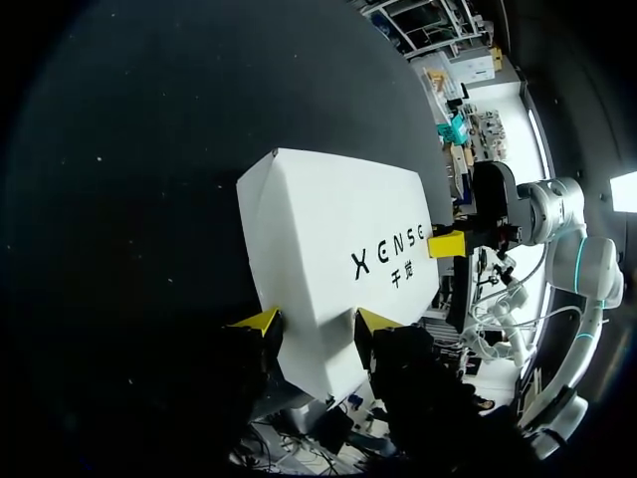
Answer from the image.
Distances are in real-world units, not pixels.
Q1. What is the distance between the spot at (245, 235) and the spot at (329, 289), measured point to point?
A1. about 55 mm

Q2. Is the spot at (215, 197) nearer to the camera than the spot at (324, 74), or the other way round?
A2. the spot at (215, 197)

Q3. Between the spot at (325, 110) and the spot at (161, 166), what's closest to the camera?
A3. the spot at (161, 166)

